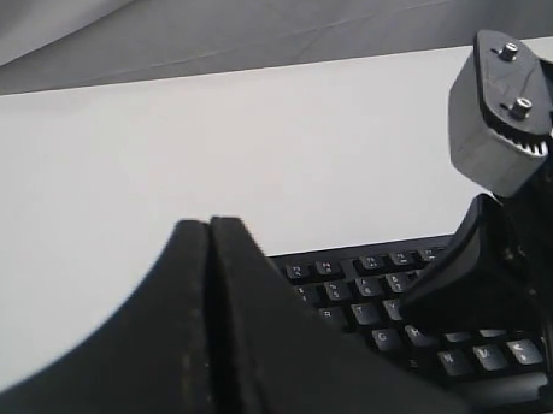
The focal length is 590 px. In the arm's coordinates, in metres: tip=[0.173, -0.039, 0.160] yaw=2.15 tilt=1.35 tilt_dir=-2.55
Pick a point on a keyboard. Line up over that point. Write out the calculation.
Keyboard: at (363, 306)
Where the gripper would land: below the picture
Error right in the picture ≈ 0.083 m
Error up in the picture ≈ 0.144 m
Picture right, in the arm's axes = (cos(yaw), sin(yaw)) = (cos(2.15), sin(2.15)) = (-0.547, 0.837)
Picture up, in the arm's axes = (-sin(yaw), cos(yaw)) = (-0.837, -0.547)
Move = error right × picture right + error up × picture up = 0.083 × (-0.547, 0.837) + 0.144 × (-0.837, -0.547) = (-0.166, -0.009) m
New position = tip + move = (0.173, -0.039) + (-0.166, -0.009) = (0.007, -0.048) m
Distance to move = √((-0.166)² + (-0.009)²) = 0.166 m
Lined up before moving (within 0.02 m)? 0.166 ≥ 0.02, so no
